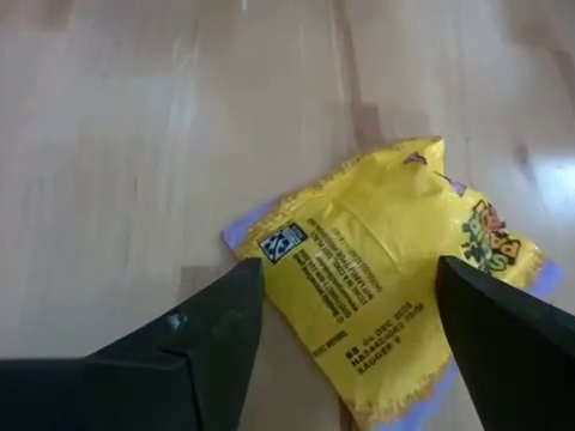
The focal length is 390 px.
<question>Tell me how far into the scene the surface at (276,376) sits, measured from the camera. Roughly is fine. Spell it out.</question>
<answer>eleven centimetres</answer>
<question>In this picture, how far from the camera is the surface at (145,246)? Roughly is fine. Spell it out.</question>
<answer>eleven centimetres</answer>
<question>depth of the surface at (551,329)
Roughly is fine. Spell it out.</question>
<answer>six centimetres</answer>
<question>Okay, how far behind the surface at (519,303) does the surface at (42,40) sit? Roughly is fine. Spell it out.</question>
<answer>six centimetres</answer>
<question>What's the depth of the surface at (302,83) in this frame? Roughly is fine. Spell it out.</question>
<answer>fourteen centimetres</answer>
